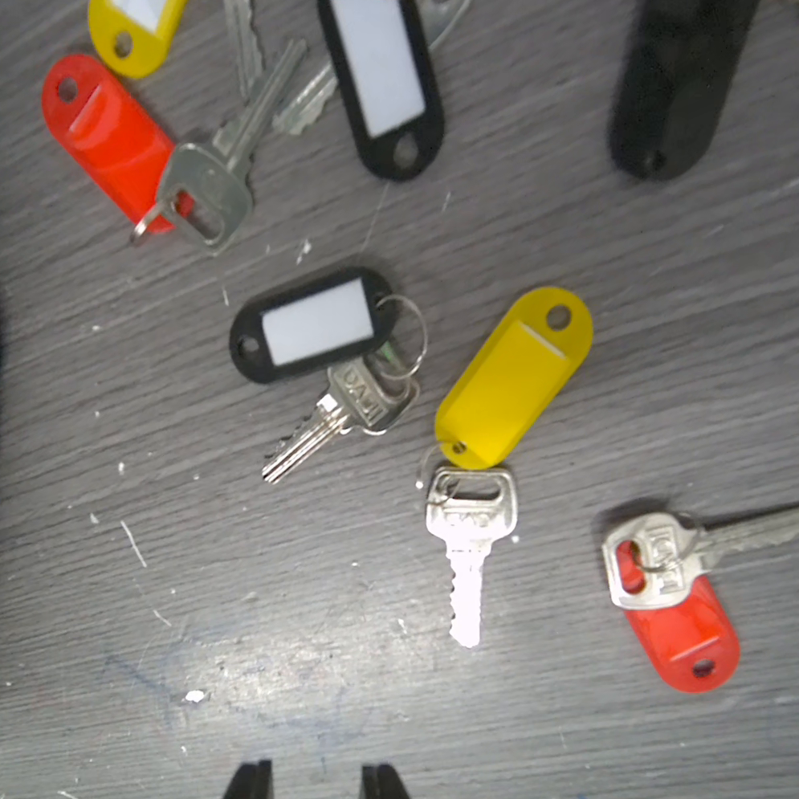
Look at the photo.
- To centre the yellow-tagged key at pixel (533, 352) in a zoomed-in view, which direction should the image itself be dragged, left or right?
- Left
- If a zoomed-in crop is centered on the yellow-tagged key at pixel (533, 352) and I want it on the red-tagged key at pixel (105, 128) instead, which way do I slide the crop, right or left?
- Left
- If this image loads line by line from the bottom up, which of the yellow-tagged key at pixel (533, 352) or the red-tagged key at pixel (105, 128) appears on screen first?
- The yellow-tagged key
